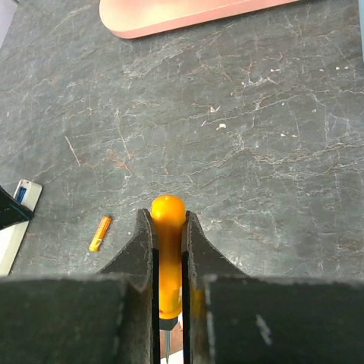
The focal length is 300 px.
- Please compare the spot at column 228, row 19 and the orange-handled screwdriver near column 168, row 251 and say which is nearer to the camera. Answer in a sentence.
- Comparing the spot at column 228, row 19 and the orange-handled screwdriver near column 168, row 251, the smaller distance from the camera belongs to the orange-handled screwdriver near column 168, row 251.
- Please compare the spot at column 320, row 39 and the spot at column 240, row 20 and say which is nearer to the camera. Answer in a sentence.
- Comparing the spot at column 320, row 39 and the spot at column 240, row 20, the smaller distance from the camera belongs to the spot at column 320, row 39.
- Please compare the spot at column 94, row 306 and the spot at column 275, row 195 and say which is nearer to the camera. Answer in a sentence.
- Comparing the spot at column 94, row 306 and the spot at column 275, row 195, the smaller distance from the camera belongs to the spot at column 94, row 306.
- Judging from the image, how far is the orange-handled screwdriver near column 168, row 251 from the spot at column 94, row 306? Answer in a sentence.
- In the real scene, the orange-handled screwdriver near column 168, row 251 and the spot at column 94, row 306 are separated by 9.3cm, point to point.
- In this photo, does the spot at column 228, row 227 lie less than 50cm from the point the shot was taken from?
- Yes.
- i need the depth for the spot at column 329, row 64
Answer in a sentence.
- The spot at column 329, row 64 is at a depth of 27.6cm.
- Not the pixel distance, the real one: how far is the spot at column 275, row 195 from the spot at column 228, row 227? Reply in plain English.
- Straight-line distance, the spot at column 275, row 195 to the spot at column 228, row 227: 5.2cm.
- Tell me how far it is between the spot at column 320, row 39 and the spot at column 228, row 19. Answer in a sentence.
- Measured in 3D, the distance from the spot at column 320, row 39 to the spot at column 228, row 19 is 11.6cm.
